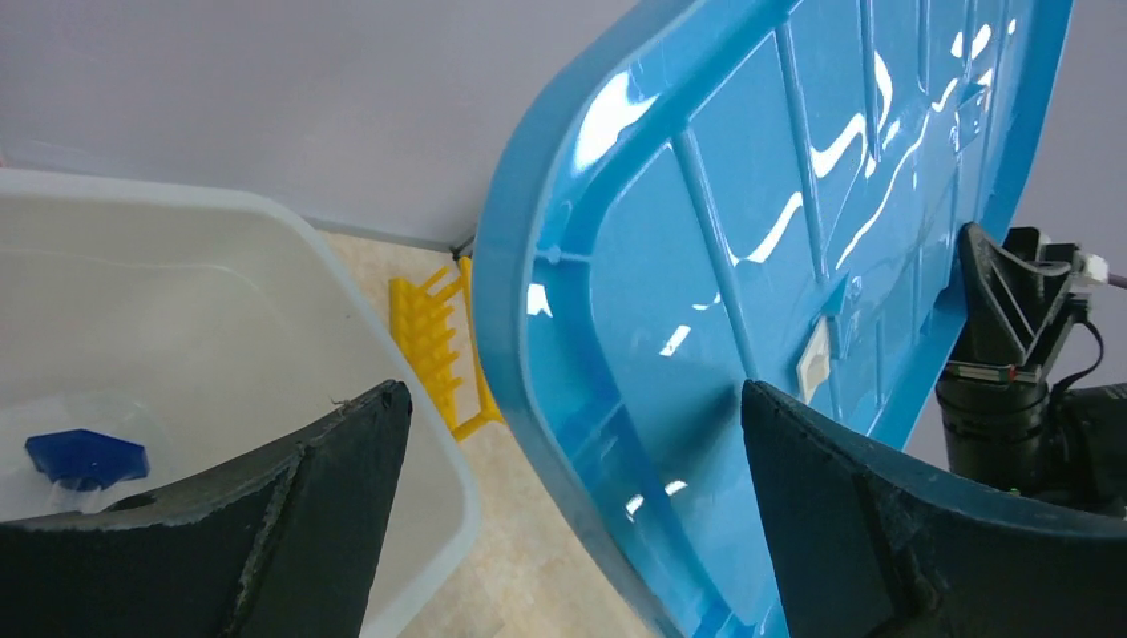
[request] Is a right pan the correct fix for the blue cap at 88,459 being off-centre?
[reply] No.
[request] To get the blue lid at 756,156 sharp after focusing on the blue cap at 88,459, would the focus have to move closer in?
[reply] Yes.
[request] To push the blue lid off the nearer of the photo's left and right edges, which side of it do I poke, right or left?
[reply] Left.
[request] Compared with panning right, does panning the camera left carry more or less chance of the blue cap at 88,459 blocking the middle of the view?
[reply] More.
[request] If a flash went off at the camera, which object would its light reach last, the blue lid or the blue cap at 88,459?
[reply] The blue cap.
